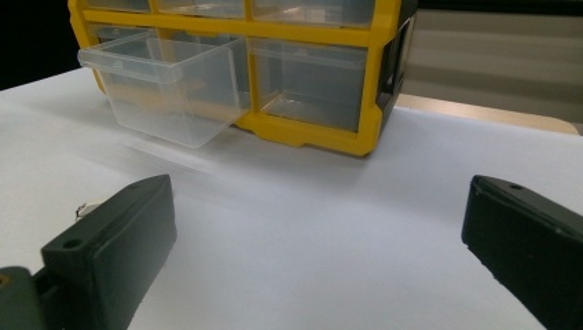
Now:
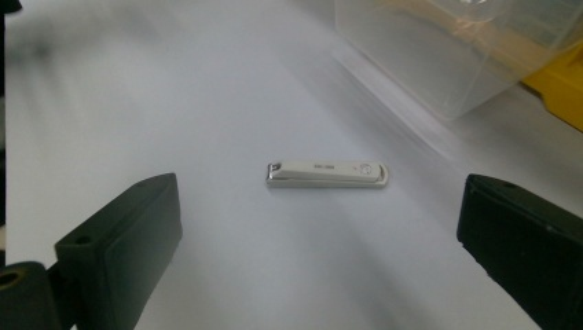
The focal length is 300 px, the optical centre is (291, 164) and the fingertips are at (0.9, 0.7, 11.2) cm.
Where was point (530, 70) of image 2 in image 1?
[234, 118]
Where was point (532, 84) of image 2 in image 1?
[243, 126]
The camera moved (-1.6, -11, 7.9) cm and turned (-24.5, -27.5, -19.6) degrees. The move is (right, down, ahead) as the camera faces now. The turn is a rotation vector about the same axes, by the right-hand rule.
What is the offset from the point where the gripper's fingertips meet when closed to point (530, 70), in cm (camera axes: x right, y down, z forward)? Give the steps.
Match in image 1: (234, 118)
Lens distortion: small
Corrected for the turn = (234, 118) rotated by (24.5, 27.5, 19.6) degrees = (435, -32)
Shift in y = -32 - 70 = -102 px
Pixels from centre = -32 - 164 = -196 px
Depth = (focal length * move down - pixels from centre * move ahead) / shift = (300 * (-11) - (-196) * 7.9) / (-102) = (-3300 - (-1548.4)) / (-102) = -1751.6 / (-102) = 17.2 cm
Right of the camera: about 13.9 cm
Down from the camera: about -5.4 cm
From the fingertips = (right, down, depth) - fingertips = (13.9, -5.4, 17.2) - (0.9, 0.7, 11.2) = (13.0, -6.1, 6.0) cm
Is that point where the fingertips would close? no
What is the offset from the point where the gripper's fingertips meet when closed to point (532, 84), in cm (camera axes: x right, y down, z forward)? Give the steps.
Match in image 1: (243, 126)
Lens distortion: small
Corrected for the turn = (243, 126) rotated by (24.5, 27.5, 19.6) degrees = (442, -18)
Shift in y = -18 - 84 = -102 px
Pixels from centre = -18 - 164 = -182 px
Depth = (focal length * move down - pixels from centre * move ahead) / shift = (300 * (-11) - (-182) * 7.9) / (-102) = (-3300 - (-1437.8)) / (-102) = -1862.2 / (-102) = 18.3 cm
Right of the camera: about 14.9 cm
Down from the camera: about -4.9 cm
From the fingertips = (right, down, depth) - fingertips = (14.9, -4.9, 18.3) - (0.9, 0.7, 11.2) = (14.0, -5.6, 7.1) cm
Is that point where the fingertips would close? no
